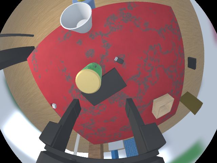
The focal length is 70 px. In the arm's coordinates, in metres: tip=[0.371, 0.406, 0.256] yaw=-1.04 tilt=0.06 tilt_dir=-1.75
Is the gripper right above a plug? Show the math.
Plug: at (119, 60)
Where the gripper would land: (102, 72)
Error right in the picture ≈ 0.063 m
Error up in the picture ≈ 0.046 m
Picture right, in the arm's axes = (cos(yaw), sin(yaw)) = (cos(-1.04), sin(-1.04)) = (0.506, -0.862)
Picture up, in the arm's axes = (-sin(yaw), cos(yaw)) = (0.862, 0.506)
Move = error right · picture right + error up · picture up = 0.063 · (0.506, -0.862) + 0.046 · (0.862, 0.506) = (0.072, -0.031) m
New position = tip + move = (0.371, 0.406) + (0.072, -0.031) = (0.443, 0.375) m
Length of the move = √(0.072² + (-0.031)²) = 0.078 m
Lined up (within 0.02 m)? 0.078 ≥ 0.02, so no
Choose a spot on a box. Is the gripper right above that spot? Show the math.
Box: at (107, 87)
Where the gripper would land: (102, 72)
Error right in the picture ≈ 0.013 m
Error up in the picture ≈ -0.057 m
Picture right, in the arm's axes = (cos(yaw), sin(yaw)) = (cos(-1.04), sin(-1.04)) = (0.506, -0.862)
Picture up, in the arm's axes = (-sin(yaw), cos(yaw)) = (0.862, 0.506)
Move = error right · picture right + error up · picture up = 0.013 · (0.506, -0.862) + (-0.057) · (0.862, 0.506) = (-0.043, -0.040) m
New position = tip + move = (0.371, 0.406) + (-0.043, -0.040) = (0.328, 0.366) m
Length of the move = √((-0.043)² + (-0.040)²) = 0.059 m
Lined up (within 0.02 m)? 0.059 ≥ 0.02, so no
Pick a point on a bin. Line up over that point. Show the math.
Bin: at (160, 103)
Where the gripper would land: (102, 72)
Error right in the picture ≈ 0.303 m
Error up in the picture ≈ -0.163 m
Picture right, in the arm's axes = (cos(yaw), sin(yaw)) = (cos(-1.04), sin(-1.04)) = (0.506, -0.862)
Picture up, in the arm's axes = (-sin(yaw), cos(yaw)) = (0.862, 0.506)
Move = error right · picture right + error up · picture up = 0.303 · (0.506, -0.862) + (-0.163) · (0.862, 0.506) = (0.013, -0.344) m
New position = tip + move = (0.371, 0.406) + (0.013, -0.344) = (0.384, 0.062) m
Length of the move = √(0.013² + (-0.344)²) = 0.344 m
Lined up already (within 0.02 m)? 0.344 ≥ 0.02, so no
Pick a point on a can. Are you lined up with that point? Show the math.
Can: at (89, 78)
Where the gripper would land: (102, 72)
Error right in the picture ≈ -0.030 m
Error up in the picture ≈ 0.020 m, after correcting for the viewing angle (in raw pixels, the point is below the landing spot)
Picture right, in the arm's axes = (cos(yaw), sin(yaw)) = (cos(-1.04), sin(-1.04)) = (0.506, -0.862)
Picture up, in the arm's axes = (-sin(yaw), cos(yaw)) = (0.862, 0.506)
Move = error right · picture right + error up · picture up = -0.030 · (0.506, -0.862) + 0.020 · (0.862, 0.506) = (0.002, 0.036) m
New position = tip + move = (0.371, 0.406) + (0.002, 0.036) = (0.373, 0.442) m
Length of the move = √(0.002² + 0.036²) = 0.036 m
Lined up (within 0.02 m)? 0.036 ≥ 0.02, so no
